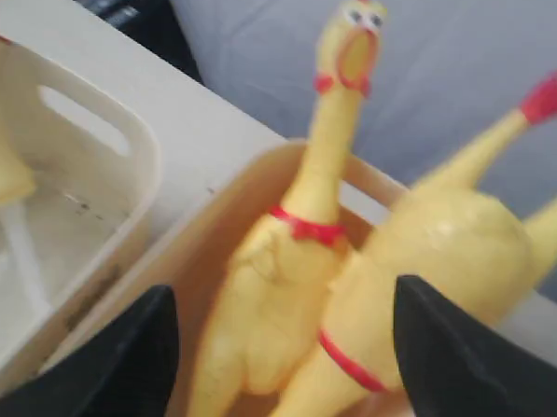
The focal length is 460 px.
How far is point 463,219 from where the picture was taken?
237 mm

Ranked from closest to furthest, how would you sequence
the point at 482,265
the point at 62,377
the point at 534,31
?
the point at 62,377 < the point at 482,265 < the point at 534,31

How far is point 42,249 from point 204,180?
0.15m

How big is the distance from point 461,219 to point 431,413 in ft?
0.52

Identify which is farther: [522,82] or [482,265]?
[522,82]

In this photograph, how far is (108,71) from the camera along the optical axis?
0.48 metres

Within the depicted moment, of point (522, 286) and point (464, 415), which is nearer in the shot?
point (464, 415)

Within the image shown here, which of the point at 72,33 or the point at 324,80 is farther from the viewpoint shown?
the point at 72,33

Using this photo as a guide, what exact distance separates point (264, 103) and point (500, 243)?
451 mm

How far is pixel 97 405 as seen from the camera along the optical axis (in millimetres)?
74

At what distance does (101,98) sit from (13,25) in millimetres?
248

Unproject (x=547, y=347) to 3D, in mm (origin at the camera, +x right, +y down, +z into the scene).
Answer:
(254, 131, 443)

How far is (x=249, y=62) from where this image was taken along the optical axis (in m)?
0.60

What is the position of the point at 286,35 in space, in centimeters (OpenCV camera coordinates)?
(1.0, -20.1, 53.0)

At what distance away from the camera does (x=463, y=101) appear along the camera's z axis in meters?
0.46

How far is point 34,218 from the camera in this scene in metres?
0.39

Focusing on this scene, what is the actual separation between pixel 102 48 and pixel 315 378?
402mm

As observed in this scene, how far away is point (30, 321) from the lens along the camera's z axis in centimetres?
35.2

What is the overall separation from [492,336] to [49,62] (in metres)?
0.32

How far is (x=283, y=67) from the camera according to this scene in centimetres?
56.5

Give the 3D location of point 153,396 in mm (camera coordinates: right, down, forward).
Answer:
(-27, 40, 101)

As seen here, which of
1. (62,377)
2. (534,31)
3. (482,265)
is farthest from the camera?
(534,31)

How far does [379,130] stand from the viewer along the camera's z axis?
0.54 m
